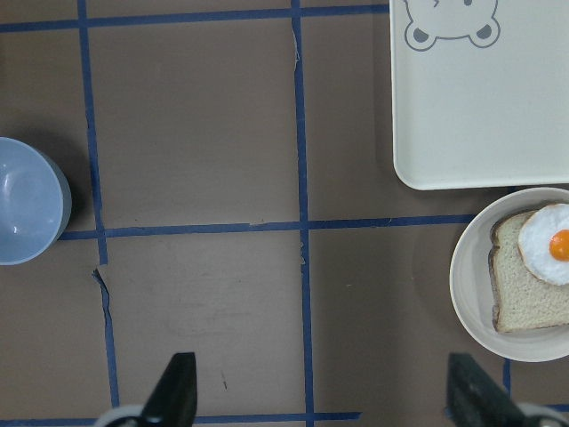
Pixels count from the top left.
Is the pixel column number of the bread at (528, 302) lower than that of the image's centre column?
no
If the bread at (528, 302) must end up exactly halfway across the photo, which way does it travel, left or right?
left
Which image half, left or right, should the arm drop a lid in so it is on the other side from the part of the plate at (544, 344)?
left
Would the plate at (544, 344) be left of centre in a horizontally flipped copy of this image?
yes
